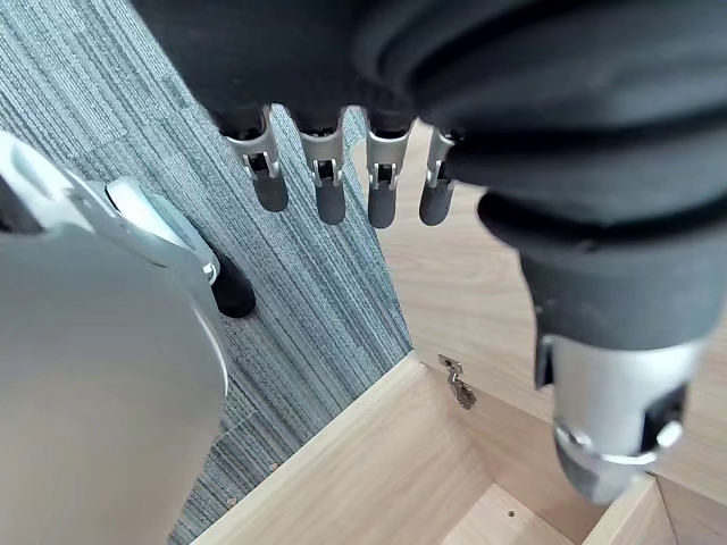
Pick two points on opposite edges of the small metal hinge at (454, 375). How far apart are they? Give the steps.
Actual size: about 10.5 cm
Endpoints: (446, 357), (471, 408)
Size in pixels = sqrt((471 - 446)^2 + (408 - 357)^2) = 57 px
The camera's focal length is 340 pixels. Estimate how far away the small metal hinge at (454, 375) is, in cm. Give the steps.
Depth = focal length * actual size / size in pixels = 340 * 10.5 / 57 = 62.6 cm
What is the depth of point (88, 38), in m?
0.48
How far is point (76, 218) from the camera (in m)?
0.11
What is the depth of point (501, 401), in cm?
53.2
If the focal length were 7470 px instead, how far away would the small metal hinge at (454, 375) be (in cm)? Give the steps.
Depth = focal length * actual size / size in pixels = 7470 * 10.5 / 57 = 1376.1 cm
